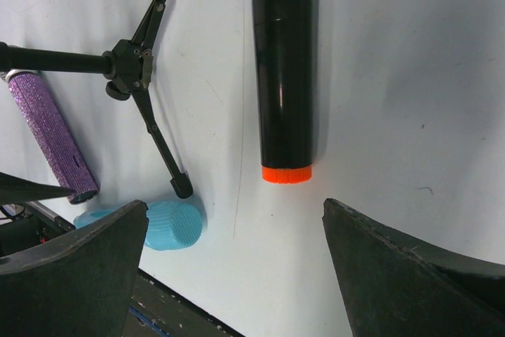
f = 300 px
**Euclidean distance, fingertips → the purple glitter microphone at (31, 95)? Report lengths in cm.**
36.9

